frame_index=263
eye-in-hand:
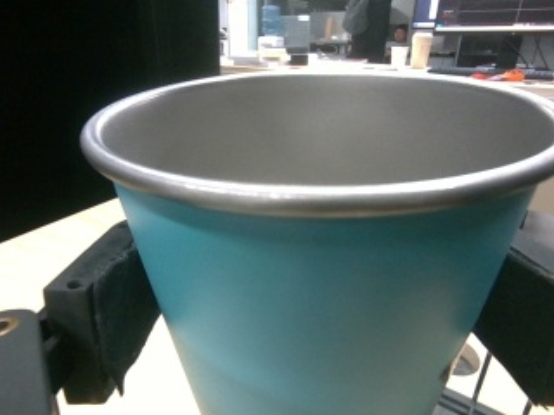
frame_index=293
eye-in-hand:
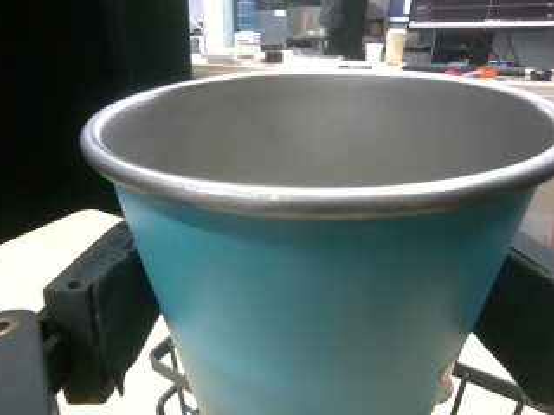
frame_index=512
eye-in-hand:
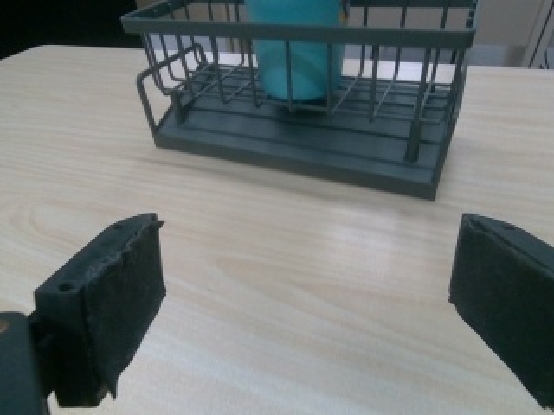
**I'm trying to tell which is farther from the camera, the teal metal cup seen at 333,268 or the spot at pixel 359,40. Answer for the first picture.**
spot at pixel 359,40

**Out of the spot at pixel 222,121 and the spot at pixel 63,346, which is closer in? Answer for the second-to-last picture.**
spot at pixel 63,346

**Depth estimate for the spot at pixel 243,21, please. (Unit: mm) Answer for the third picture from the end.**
4184

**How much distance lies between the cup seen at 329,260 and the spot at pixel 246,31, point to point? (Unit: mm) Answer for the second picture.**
4732

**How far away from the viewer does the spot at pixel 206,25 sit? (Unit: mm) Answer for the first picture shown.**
1291

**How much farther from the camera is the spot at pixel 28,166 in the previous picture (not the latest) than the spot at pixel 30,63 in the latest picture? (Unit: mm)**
539

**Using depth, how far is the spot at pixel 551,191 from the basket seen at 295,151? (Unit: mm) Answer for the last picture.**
171

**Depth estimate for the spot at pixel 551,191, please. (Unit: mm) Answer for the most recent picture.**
247

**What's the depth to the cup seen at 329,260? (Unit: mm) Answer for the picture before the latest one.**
46

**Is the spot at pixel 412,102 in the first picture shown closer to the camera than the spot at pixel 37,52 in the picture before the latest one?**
Yes

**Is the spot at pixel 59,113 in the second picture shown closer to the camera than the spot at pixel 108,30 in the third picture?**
Yes

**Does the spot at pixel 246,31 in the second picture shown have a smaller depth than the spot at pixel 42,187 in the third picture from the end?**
No

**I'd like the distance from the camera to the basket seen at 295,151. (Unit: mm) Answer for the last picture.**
277

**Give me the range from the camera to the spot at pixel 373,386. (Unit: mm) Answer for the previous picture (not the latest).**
61

